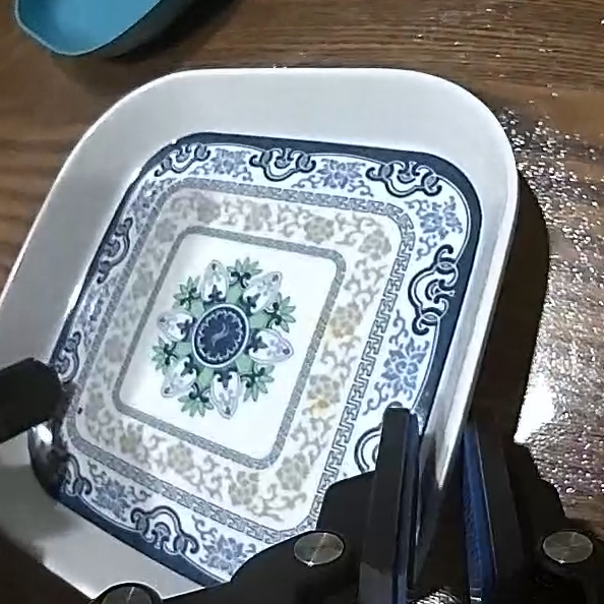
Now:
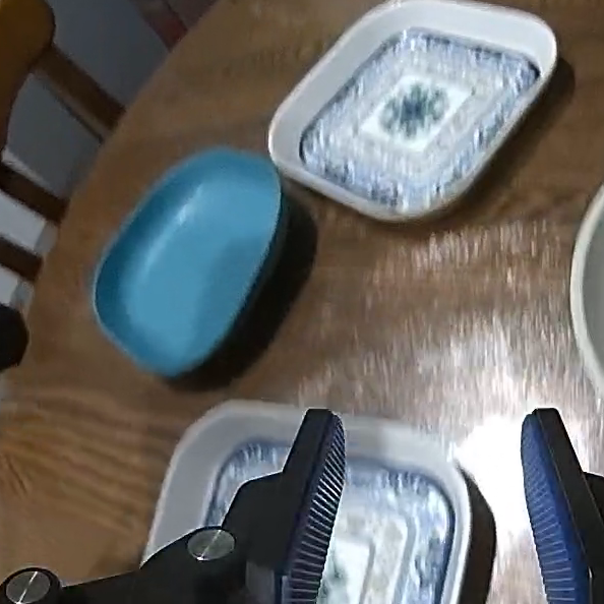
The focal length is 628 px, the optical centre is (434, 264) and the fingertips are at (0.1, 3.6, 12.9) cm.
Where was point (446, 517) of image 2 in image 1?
[468, 218]
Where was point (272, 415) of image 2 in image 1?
[219, 78]
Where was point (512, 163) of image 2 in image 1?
out of view
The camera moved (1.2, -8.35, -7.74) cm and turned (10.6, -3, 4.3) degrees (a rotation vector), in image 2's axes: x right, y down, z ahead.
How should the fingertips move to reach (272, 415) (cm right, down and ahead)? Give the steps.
Same point in image 1: (219, 78)
Lens distortion: too large to triangulate
Estimated depth ≈ 27.1 cm
Right of the camera ≈ -7.3 cm
Down from the camera ≈ 6.8 cm
Offset = (right, down, depth) - fingertips = (-7.3, 6.8, 27.1) - (0.1, 3.6, 12.9) = (-7.4, 3.2, 14.2) cm
Between the fingers? no
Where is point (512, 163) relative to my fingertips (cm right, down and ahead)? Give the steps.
Same point in image 1: out of view, so can't triangulate
Estimated depth ≈ 31.2 cm
Right of the camera = (x - centre x) × depth / focal length = (512 - 434) × 31.2 / 628 = 3.9 cm
Down from the camera = (y - centre y) × depth / focal length = (163 - 264) × 31.2 / 628 = -5.0 cm
Offset = (right, down, depth) - fingertips = (3.9, -5.0, 31.2) - (0.1, 3.6, 12.9) = (3.8, -8.6, 18.3) cm
Between the fingers? no
